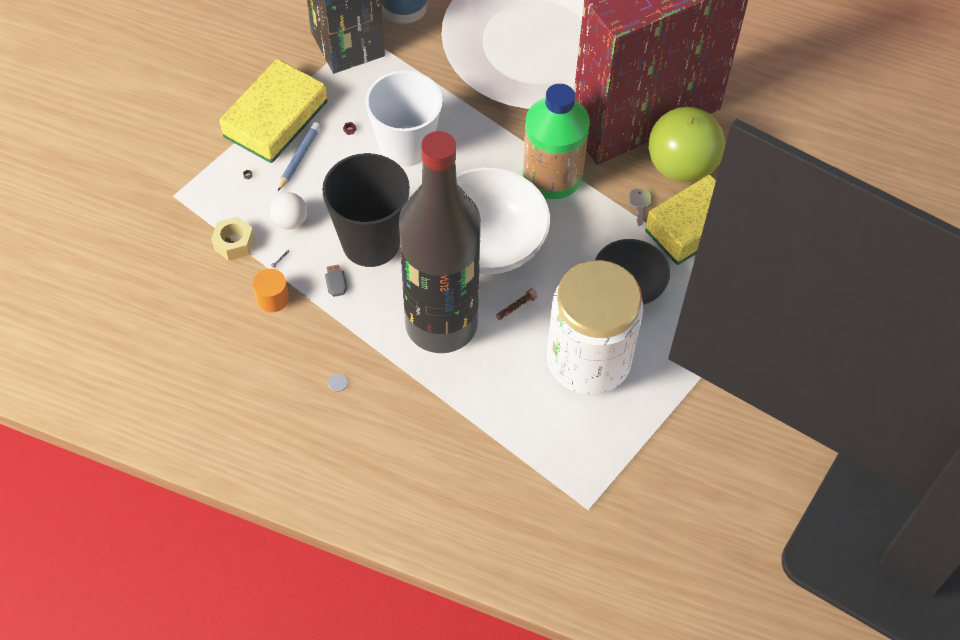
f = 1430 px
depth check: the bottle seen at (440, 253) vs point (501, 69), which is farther point (501, 69)
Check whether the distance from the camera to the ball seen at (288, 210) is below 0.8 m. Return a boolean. False
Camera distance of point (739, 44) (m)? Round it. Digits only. 1.7
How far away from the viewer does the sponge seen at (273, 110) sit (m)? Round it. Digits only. 1.6
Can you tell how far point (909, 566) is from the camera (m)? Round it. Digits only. 1.3
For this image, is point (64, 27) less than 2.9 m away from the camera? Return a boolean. True
